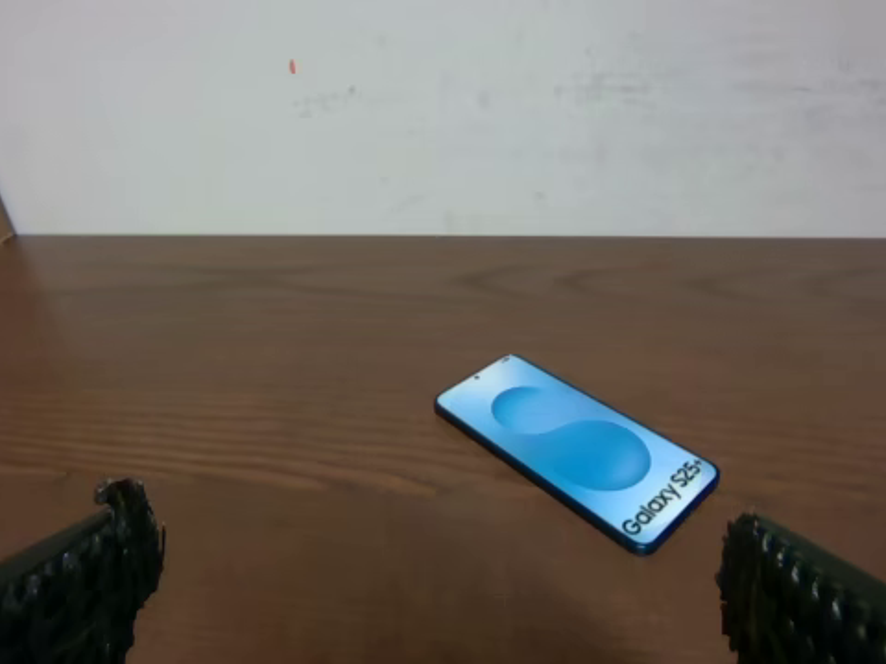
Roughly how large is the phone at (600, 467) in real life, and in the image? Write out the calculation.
Physical size ≈ 15.6 cm
Opposite edges: (454, 386), (685, 514)
Size in the image = √((685 - 454)² + (514 - 386)²) = 264 px
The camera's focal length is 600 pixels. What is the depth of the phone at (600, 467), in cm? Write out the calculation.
Depth = focal length · physical size / size in the image = 600 · 15.6 / 264 = 35.5 cm
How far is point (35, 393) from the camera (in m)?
0.411
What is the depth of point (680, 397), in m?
0.385
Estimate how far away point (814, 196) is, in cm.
56.3
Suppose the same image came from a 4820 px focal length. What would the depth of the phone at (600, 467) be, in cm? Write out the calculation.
Depth = focal length · physical size / size in the image = 4820 · 15.6 / 264 = 284.8 cm
